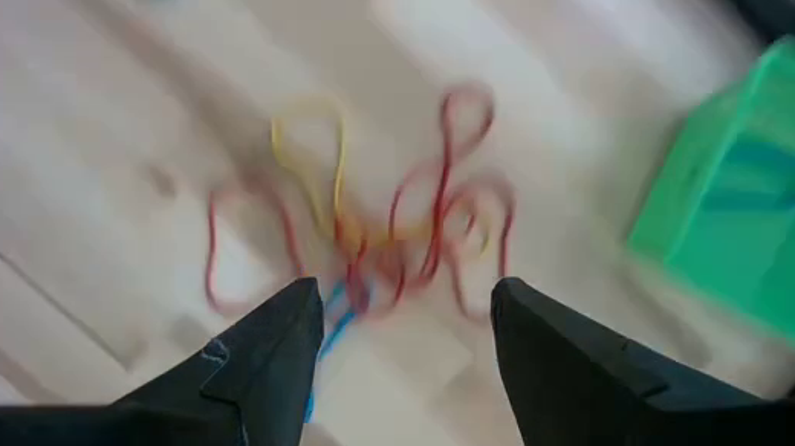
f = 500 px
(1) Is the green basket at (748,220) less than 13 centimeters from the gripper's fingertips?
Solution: no
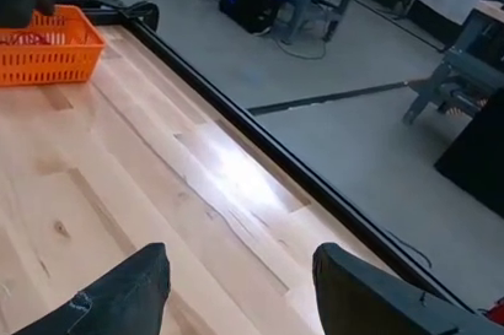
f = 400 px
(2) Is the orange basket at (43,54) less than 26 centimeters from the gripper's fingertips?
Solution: no
